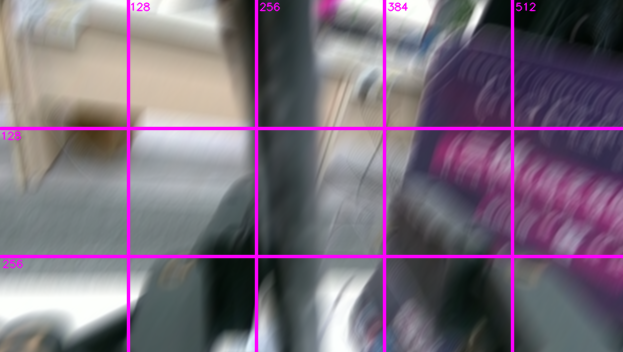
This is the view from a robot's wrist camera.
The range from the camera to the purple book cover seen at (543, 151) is 18 centimeters.
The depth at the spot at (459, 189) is 23 centimeters.
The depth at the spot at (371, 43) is 167 centimeters.
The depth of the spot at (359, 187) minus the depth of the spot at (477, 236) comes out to 198 centimeters.
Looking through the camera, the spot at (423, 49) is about 188 centimeters away.
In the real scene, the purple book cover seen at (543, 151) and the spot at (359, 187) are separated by 188 centimeters, point to point.
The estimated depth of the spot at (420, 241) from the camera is 9 centimeters.
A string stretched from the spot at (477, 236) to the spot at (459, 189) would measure 16 centimeters.
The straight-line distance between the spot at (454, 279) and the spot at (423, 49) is 201 centimeters.
